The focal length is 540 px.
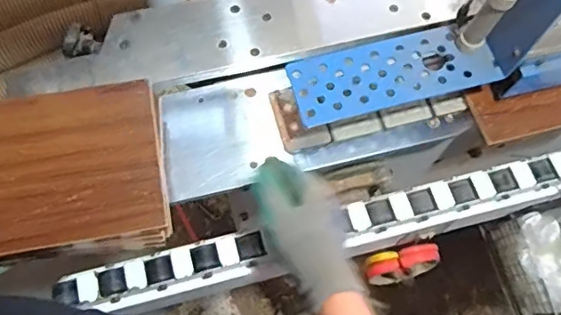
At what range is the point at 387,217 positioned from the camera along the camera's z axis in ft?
1.95

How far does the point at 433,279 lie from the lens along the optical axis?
4.882ft

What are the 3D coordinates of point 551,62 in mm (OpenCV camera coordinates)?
(288, -101, 587)

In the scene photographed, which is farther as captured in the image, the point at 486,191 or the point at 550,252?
the point at 550,252

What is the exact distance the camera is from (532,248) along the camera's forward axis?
66.6cm

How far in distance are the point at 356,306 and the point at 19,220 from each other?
0.31 meters

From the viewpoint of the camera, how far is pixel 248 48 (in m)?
0.64

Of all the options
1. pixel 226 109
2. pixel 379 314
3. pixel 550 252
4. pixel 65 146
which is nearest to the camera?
pixel 65 146

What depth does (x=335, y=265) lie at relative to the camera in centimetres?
46.2

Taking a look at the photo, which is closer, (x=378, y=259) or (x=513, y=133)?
(x=513, y=133)

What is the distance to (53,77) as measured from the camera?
0.61m

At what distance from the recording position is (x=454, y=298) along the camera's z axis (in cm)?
150.5

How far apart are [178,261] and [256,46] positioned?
269mm

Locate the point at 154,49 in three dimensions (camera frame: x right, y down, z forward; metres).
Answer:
(-0.151, -0.129, 0.631)

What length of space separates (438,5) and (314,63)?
198 millimetres

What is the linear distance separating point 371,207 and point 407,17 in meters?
0.25

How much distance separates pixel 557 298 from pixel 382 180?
0.26 meters

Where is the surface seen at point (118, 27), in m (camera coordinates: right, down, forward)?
(-0.195, -0.157, 0.637)

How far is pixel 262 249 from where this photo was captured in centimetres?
57.2

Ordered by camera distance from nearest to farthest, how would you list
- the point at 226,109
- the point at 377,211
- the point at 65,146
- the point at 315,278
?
the point at 315,278 < the point at 65,146 < the point at 377,211 < the point at 226,109

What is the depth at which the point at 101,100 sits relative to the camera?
1.765 ft

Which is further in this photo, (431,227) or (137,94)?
(431,227)

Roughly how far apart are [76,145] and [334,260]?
272mm
